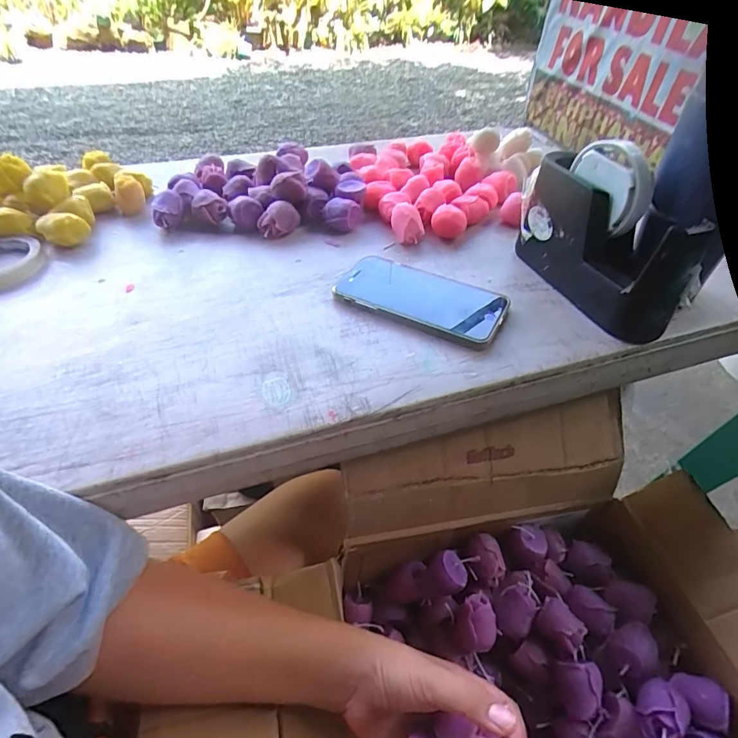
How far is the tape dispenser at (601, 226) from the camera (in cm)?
42.2
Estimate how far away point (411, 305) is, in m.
0.427
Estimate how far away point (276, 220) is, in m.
0.505
